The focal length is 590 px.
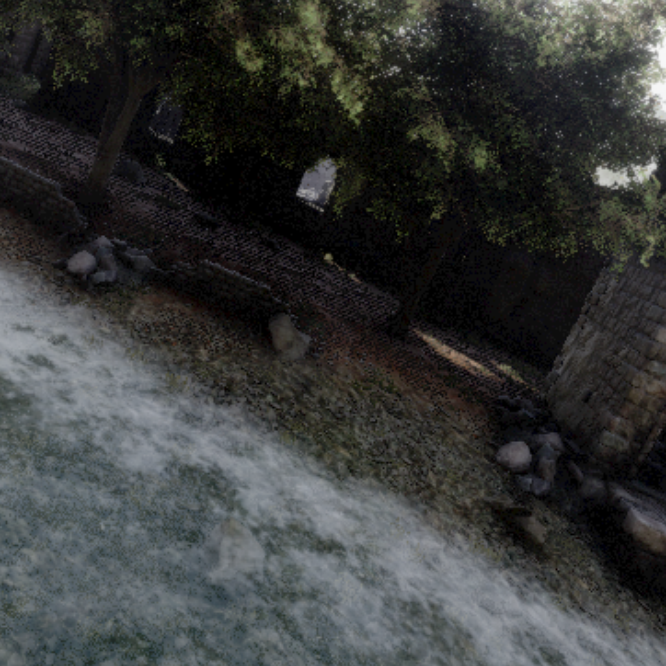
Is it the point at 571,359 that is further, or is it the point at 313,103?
the point at 571,359

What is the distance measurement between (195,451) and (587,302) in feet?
49.7

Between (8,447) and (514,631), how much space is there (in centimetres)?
858

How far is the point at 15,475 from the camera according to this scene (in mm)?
8448

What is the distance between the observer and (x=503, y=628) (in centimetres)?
1056

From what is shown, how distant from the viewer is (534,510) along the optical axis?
14.0 metres

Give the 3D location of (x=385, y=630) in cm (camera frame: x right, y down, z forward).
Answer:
(78, 427, 938)

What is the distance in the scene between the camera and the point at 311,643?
8.63 meters

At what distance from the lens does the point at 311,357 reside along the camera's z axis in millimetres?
14749

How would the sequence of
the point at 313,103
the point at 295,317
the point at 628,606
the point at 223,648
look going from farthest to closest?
the point at 313,103, the point at 295,317, the point at 628,606, the point at 223,648

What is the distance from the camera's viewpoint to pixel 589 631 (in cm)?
1156

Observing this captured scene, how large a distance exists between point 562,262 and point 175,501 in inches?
931

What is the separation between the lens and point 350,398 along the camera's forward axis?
1411 cm

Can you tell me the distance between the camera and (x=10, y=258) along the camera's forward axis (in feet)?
41.1

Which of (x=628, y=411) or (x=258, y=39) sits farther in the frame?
(x=628, y=411)

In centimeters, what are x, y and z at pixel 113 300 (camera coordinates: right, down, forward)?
(-484, -79, 1301)

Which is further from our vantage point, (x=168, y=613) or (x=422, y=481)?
(x=422, y=481)

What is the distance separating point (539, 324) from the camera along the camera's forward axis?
28.7 m

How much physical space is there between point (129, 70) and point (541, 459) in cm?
1434

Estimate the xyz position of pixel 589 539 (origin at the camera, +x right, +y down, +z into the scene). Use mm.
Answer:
(5812, 4548, 14094)

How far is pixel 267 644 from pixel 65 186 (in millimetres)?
13194

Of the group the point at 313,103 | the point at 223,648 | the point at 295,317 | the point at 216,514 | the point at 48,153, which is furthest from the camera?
the point at 48,153

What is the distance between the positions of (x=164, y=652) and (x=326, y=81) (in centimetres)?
1701
